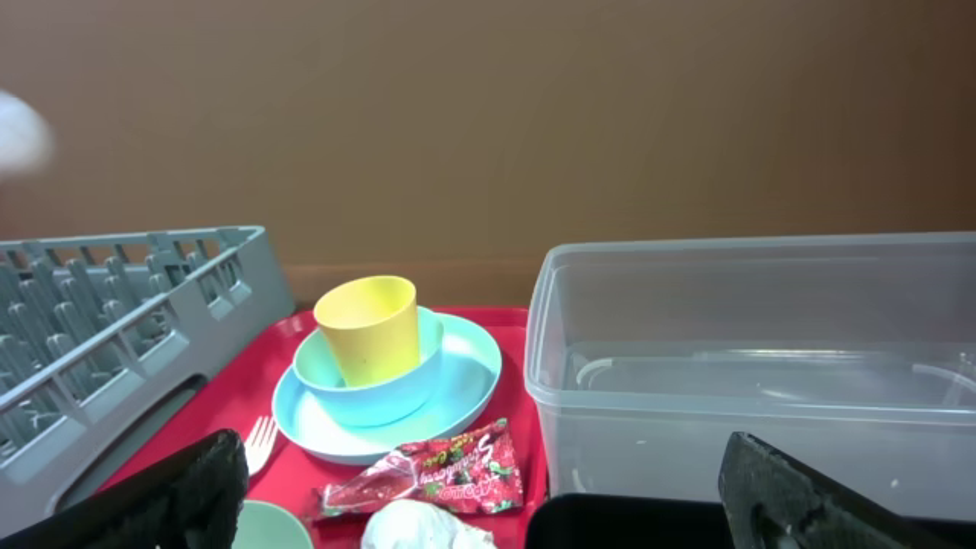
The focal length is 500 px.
Panning which way, left or right, would be a mistake if you want the red tray at (229, 404) centred in the shot?
=> Right
Which side of the photo is the red tray at (229, 404) not on, right or left?
=> Right
